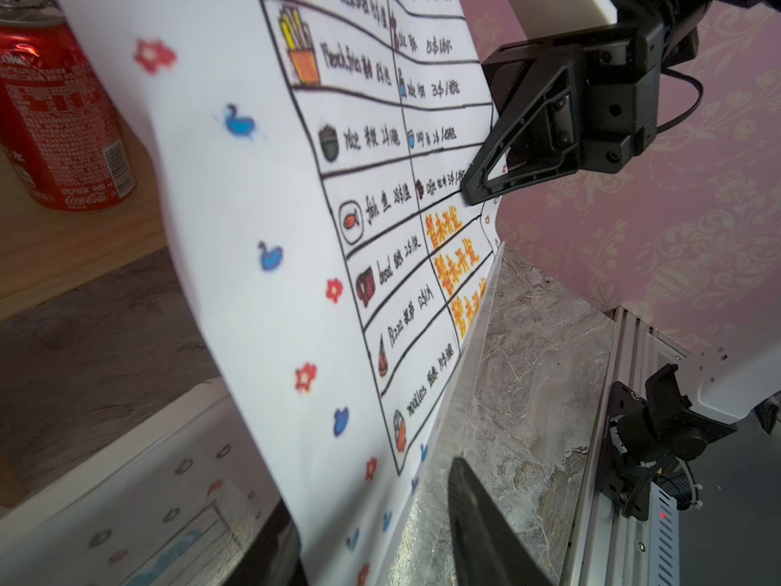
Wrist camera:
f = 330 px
Reading the photo right to left like a line of Arabic text, do you come to the red cola can at (10, 45) before or after the photo's centre?
=> after
From the camera's view, to which side is the gripper displaced from the red cola can at (10, 45), left or right?
=> right
